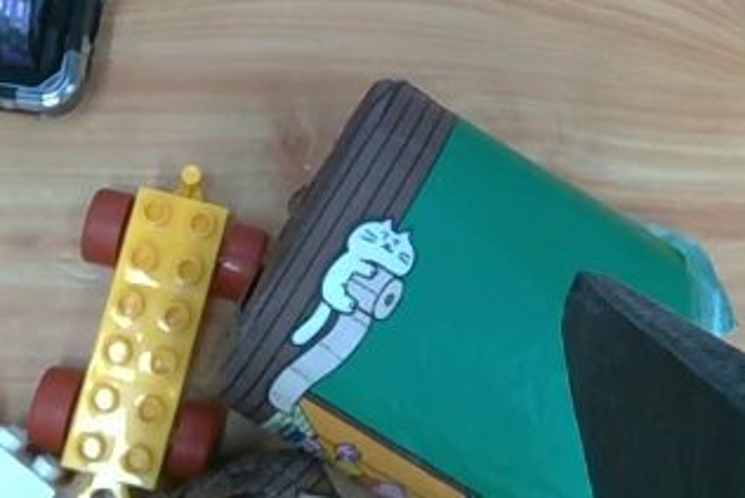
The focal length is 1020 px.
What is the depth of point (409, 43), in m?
0.391
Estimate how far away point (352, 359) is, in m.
0.270
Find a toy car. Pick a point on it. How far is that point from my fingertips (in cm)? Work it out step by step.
Where the fingertips would meet: at (273, 292), depth ≈ 14.9 cm
Toy car: at (114, 416), depth ≈ 33.2 cm
Ahead = object depth - fingertip depth = 33.2 - 14.9 = 18.3 cm
Right of the fingertips ≈ -5.4 cm
Down from the fingertips ≈ 6.2 cm
Distance = sqrt(ahead^2 + right^2 + down^2) = sqrt(18.3^2 + (-5.4)^2 + 6.2^2) = 20.1 cm
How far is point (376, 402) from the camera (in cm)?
27.2
